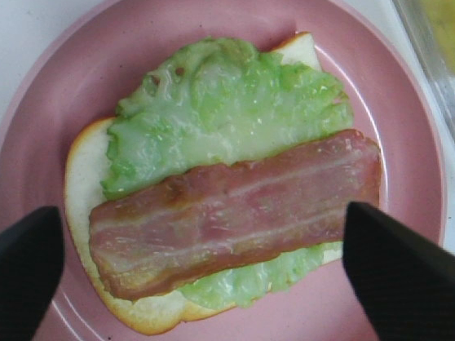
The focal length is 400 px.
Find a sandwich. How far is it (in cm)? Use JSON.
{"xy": [209, 193], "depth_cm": 17.1}
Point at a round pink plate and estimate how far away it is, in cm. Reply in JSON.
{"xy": [99, 59], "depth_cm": 17.7}
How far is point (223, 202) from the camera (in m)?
0.173
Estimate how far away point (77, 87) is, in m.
0.175
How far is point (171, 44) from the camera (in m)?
0.192
